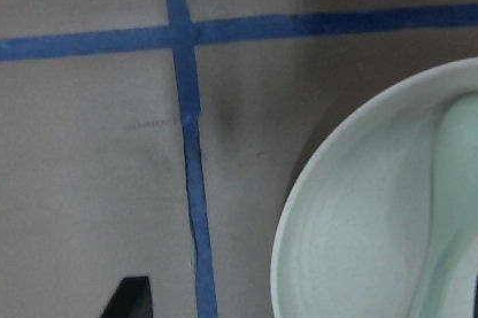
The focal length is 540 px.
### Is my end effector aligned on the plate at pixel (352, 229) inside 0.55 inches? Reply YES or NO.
NO.

